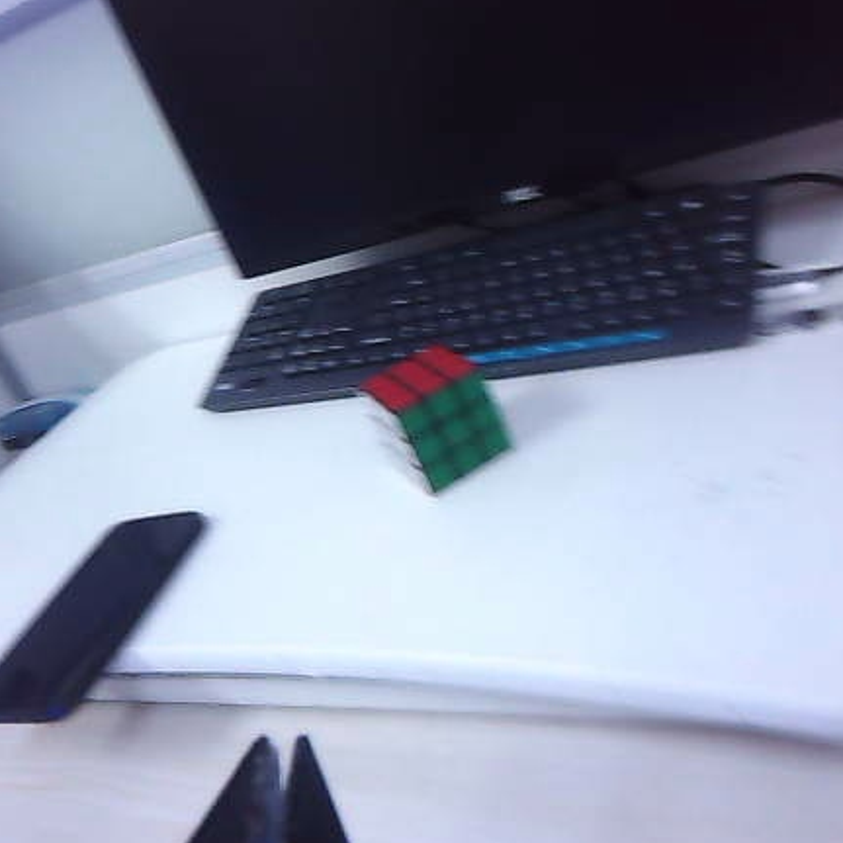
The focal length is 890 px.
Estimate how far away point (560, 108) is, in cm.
59.4
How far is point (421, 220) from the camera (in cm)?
68.0
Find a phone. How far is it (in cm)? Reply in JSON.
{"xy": [90, 611], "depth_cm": 52.2}
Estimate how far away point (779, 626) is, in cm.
33.5
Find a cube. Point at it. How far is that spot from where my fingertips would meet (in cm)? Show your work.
Where the fingertips would meet: at (287, 742), depth ≈ 9.6 cm
Cube: at (437, 417), depth ≈ 49.1 cm
Ahead = object depth - fingertip depth = 49.1 - 9.6 = 39.5 cm
Right of the fingertips ≈ 4.5 cm
Down from the fingertips ≈ -2.5 cm
Total distance = sqrt(ahead^2 + right^2 + down^2) = sqrt(39.5^2 + 4.5^2 + (-2.5)^2) = 39.8 cm
